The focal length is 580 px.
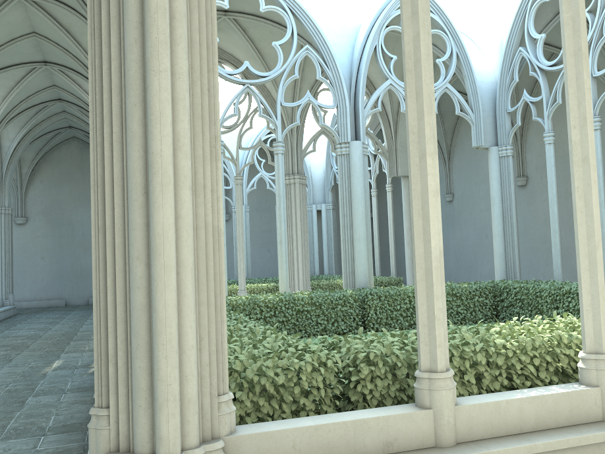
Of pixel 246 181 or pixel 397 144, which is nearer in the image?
pixel 397 144

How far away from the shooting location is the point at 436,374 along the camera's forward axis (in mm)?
3574

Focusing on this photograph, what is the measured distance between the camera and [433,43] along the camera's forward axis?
1455cm

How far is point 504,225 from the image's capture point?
13628 mm

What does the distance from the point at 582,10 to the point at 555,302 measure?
304 inches

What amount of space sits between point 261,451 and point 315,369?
790mm

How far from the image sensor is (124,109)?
310 centimetres

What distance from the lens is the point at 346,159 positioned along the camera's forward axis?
12.6 metres

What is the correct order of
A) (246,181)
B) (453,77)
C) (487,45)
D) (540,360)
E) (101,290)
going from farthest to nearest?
(246,181) > (453,77) > (487,45) > (540,360) > (101,290)

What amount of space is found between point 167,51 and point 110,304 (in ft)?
4.41

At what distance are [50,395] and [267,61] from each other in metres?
11.2

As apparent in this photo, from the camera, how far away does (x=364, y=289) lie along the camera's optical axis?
38.9 feet

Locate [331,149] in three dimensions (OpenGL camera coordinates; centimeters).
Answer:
(89, 235, -1767)

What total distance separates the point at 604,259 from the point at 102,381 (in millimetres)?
10335

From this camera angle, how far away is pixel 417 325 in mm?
3680

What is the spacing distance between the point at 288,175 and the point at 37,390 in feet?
34.4

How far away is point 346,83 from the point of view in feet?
42.7

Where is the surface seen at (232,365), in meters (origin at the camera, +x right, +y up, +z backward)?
(-0.44, -0.88, -3.72)

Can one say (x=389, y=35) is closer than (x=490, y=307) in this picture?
No

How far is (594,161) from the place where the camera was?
4057 millimetres

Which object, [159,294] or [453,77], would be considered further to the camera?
[453,77]

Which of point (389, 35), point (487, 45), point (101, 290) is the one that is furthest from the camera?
point (389, 35)

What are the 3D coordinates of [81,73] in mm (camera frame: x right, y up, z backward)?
(-6308, 4383, -16830)
